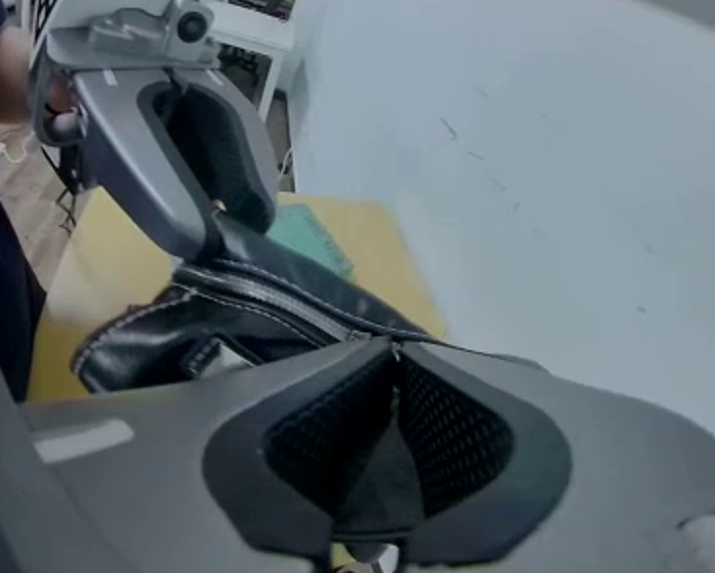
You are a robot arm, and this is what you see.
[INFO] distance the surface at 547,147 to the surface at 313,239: 0.392 metres
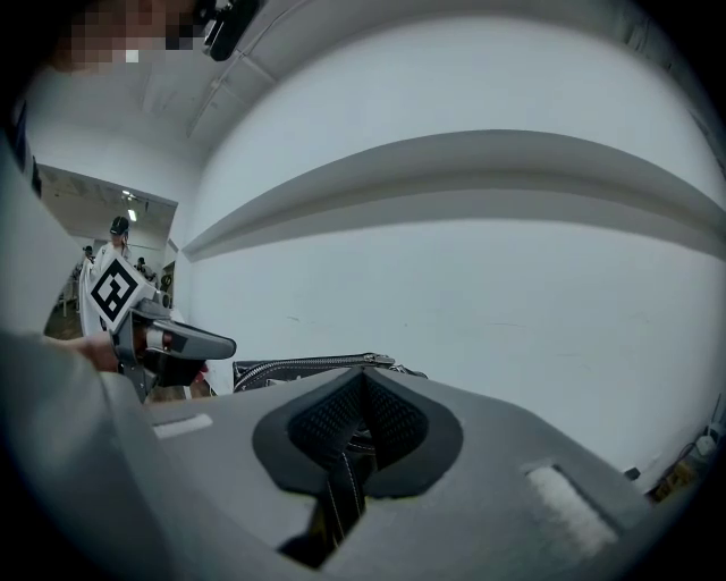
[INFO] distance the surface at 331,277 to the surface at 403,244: 0.255 metres
